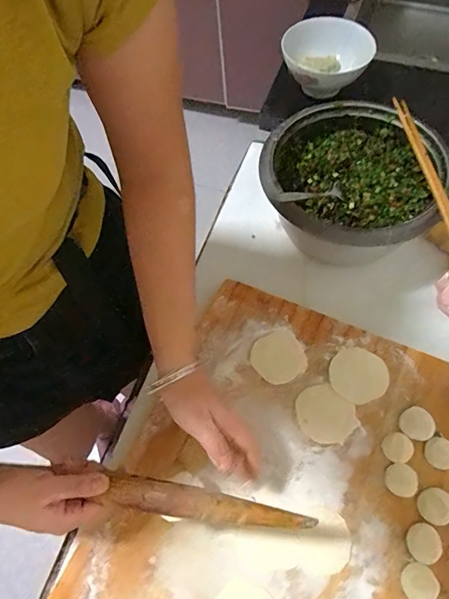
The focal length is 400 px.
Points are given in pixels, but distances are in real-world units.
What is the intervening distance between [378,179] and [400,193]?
0.039m

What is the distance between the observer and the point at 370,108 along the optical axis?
0.599 m

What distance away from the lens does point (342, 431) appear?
468 millimetres

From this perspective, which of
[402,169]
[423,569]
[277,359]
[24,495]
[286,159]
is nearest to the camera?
[24,495]

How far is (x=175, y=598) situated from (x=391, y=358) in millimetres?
364

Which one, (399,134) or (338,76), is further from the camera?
(338,76)

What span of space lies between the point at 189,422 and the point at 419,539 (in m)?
0.274

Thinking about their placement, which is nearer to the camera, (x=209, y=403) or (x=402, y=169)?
(x=209, y=403)

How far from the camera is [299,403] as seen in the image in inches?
19.14

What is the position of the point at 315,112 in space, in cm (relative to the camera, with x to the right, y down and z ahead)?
(13.9, -28.5, 61.1)

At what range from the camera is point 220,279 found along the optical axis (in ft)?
2.248

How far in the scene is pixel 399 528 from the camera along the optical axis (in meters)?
0.415

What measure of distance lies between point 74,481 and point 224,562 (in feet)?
0.601

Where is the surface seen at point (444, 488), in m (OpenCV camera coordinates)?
(0.242, 0.207, 0.433)

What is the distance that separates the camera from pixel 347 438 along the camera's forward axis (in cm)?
46.4

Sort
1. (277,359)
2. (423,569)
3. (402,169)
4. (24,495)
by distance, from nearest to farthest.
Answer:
(24,495) → (423,569) → (277,359) → (402,169)

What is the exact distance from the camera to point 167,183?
37.4 centimetres

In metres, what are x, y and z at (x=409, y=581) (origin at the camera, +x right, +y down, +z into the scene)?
(0.186, 0.283, 0.393)

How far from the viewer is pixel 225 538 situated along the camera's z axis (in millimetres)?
425

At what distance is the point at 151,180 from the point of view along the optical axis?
0.365m

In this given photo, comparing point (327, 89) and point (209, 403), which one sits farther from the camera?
point (327, 89)

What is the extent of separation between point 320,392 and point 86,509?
0.288 metres

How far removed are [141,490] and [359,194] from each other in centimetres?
47.4
